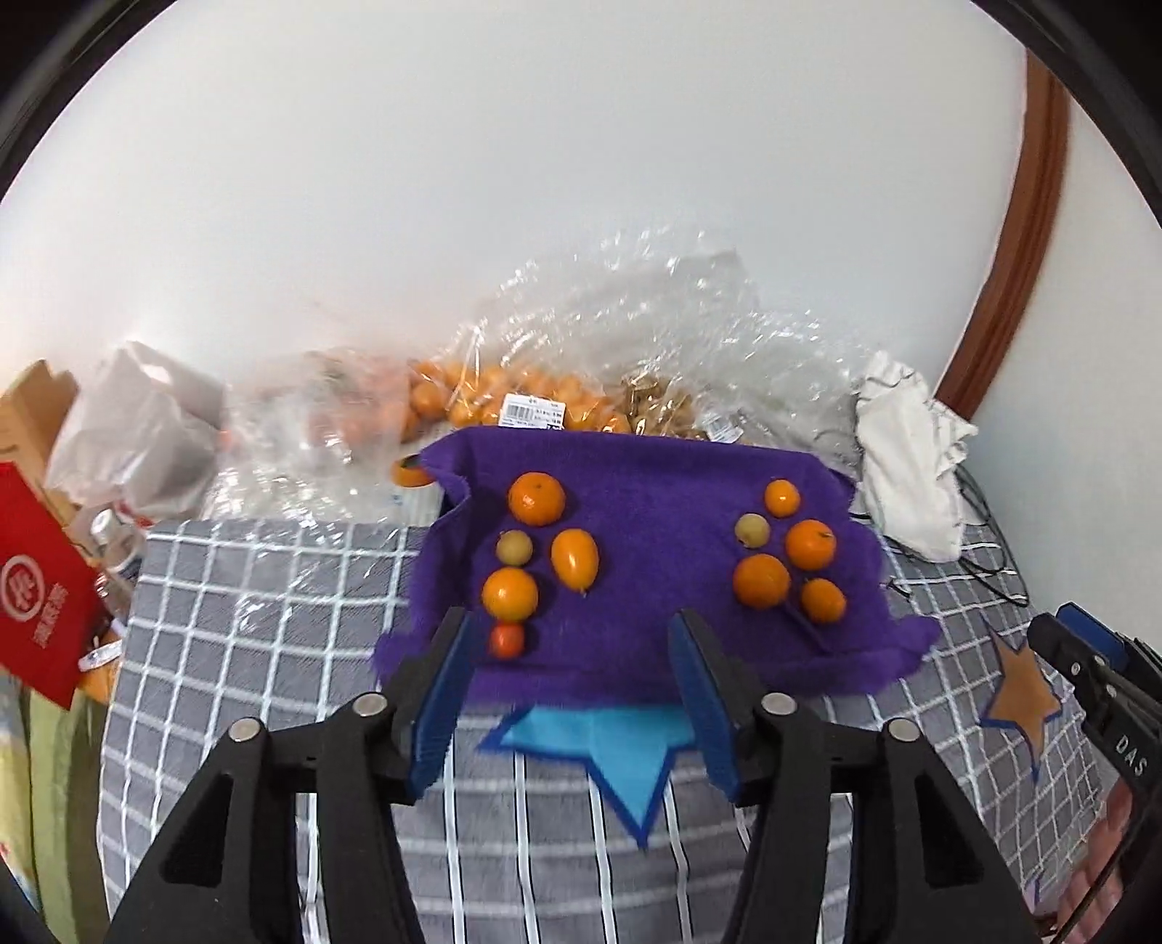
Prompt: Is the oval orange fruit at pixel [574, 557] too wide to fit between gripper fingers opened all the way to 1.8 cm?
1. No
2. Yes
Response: 2

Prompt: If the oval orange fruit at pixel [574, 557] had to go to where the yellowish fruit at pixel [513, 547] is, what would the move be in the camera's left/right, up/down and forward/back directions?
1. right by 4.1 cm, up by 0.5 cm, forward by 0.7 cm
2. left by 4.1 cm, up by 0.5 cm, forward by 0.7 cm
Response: 2

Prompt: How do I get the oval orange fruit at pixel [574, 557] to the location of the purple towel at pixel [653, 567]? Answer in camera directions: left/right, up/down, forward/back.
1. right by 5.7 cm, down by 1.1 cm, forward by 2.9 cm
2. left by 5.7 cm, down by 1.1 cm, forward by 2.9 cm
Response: 1

